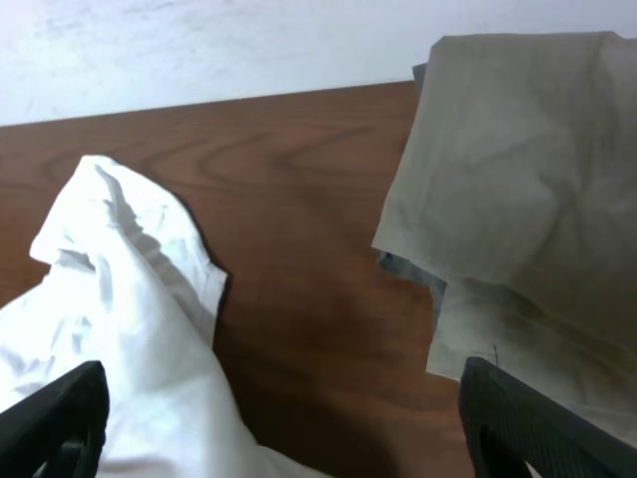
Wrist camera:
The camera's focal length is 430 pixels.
The estimated depth of pixel (300, 448) from the camera is 13 inches.
Along the camera's viewing axis, pixel (48, 82) is 24 inches out.
Looking through the camera, pixel (248, 40) is about 19 inches away.
The estimated depth of the white wall near (193, 41) from the camera is 19 inches.
In this image, the depth of pixel (255, 344) is roughly 15 inches.
